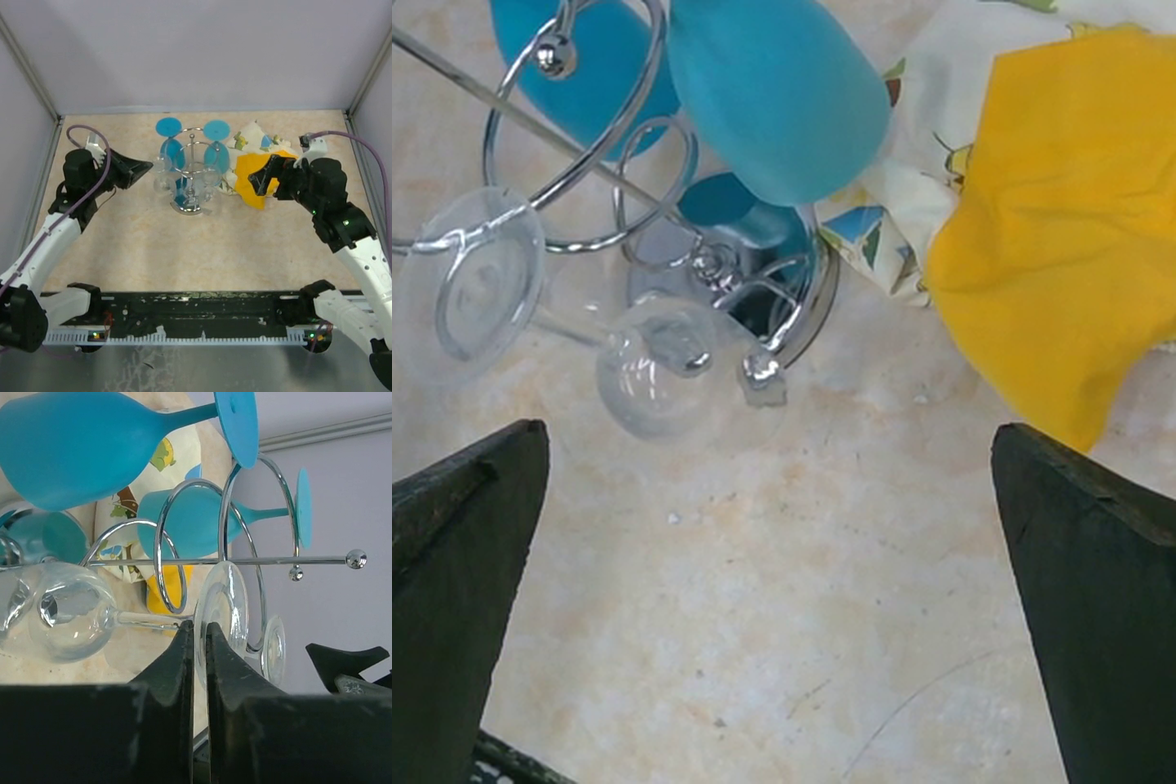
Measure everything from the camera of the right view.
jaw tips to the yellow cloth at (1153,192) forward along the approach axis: 19.7 cm.
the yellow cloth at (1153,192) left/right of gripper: Right.
